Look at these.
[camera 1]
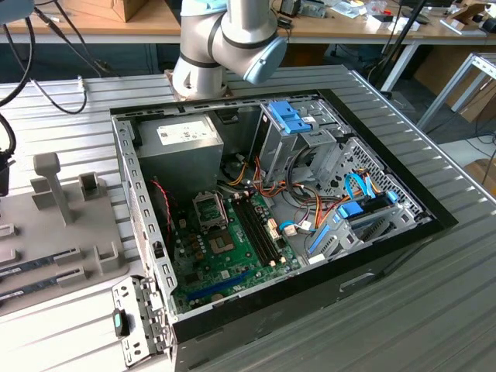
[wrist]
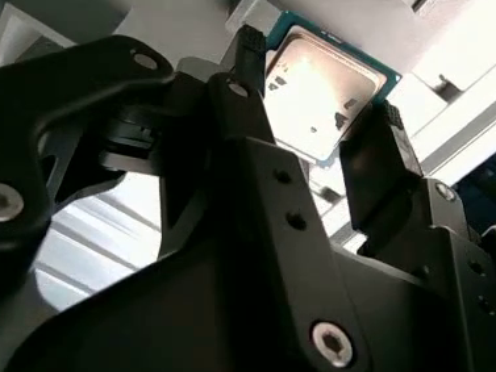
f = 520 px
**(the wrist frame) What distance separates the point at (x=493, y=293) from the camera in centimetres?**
9.3 centimetres

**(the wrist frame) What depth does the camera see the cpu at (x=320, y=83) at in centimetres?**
14.4 centimetres

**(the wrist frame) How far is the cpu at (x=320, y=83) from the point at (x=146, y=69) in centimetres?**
5.6 centimetres

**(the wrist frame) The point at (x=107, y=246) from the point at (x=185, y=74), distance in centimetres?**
21.4 centimetres

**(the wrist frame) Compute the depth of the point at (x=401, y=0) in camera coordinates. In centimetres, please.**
19.2 centimetres

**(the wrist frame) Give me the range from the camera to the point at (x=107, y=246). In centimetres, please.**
31.5 centimetres

